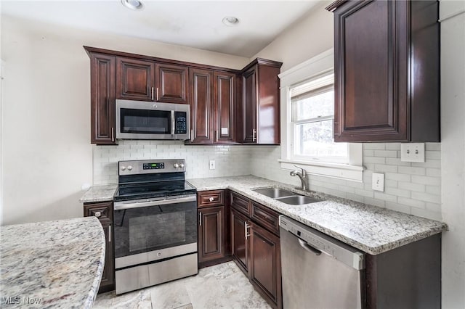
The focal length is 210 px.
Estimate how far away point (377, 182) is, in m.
1.550
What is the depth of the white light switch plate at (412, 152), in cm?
135.1
